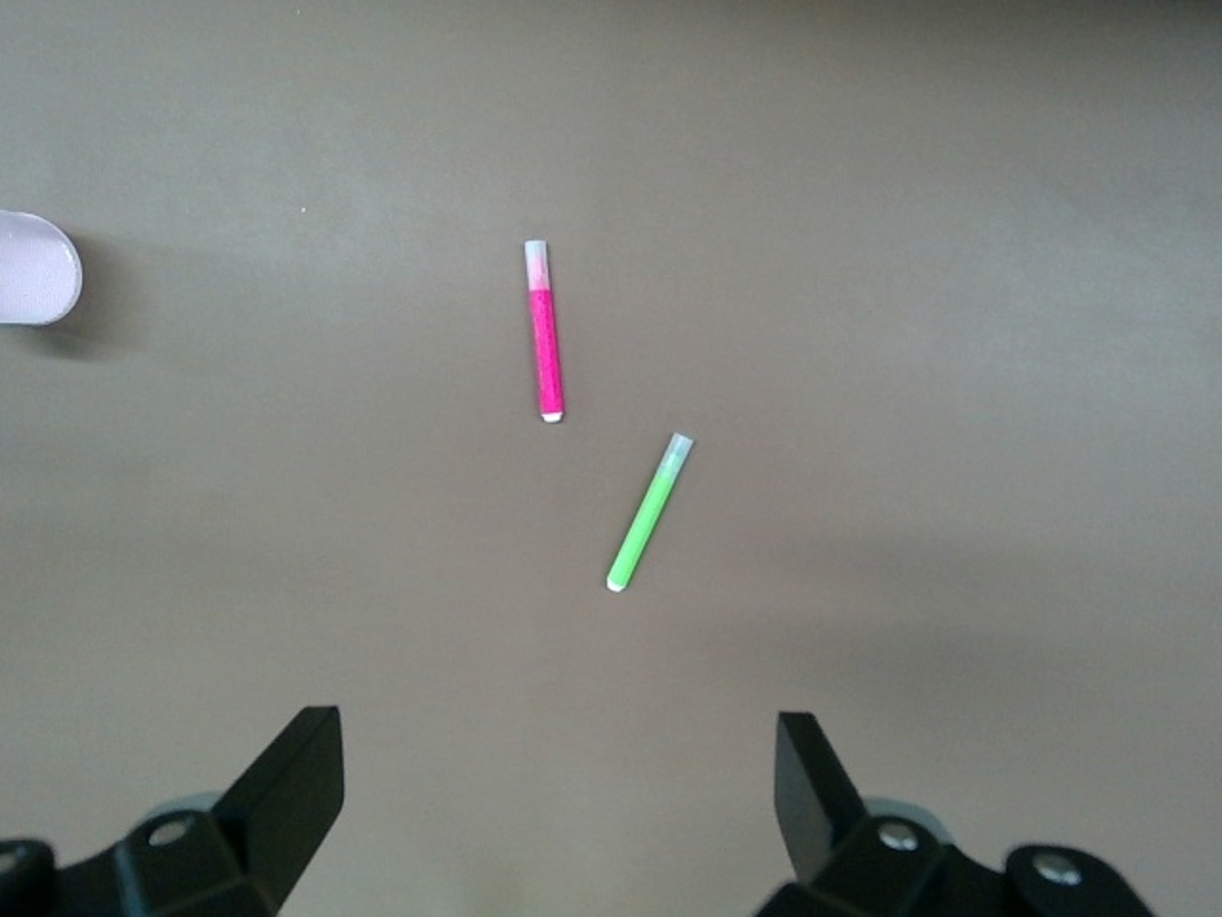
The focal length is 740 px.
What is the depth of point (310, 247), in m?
0.546
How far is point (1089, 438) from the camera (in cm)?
56.1
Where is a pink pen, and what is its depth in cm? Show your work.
Position in the image: (537, 249)
Edges: (536, 240), (553, 421)
Size in the image = √((553 - 536)² + (421 - 240)²) = 182 px
True size ≈ 13.2 cm
Distance = focal length × true size / size in the image = 740 × 13.2 / 182 = 53.7 cm
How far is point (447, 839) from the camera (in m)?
0.622
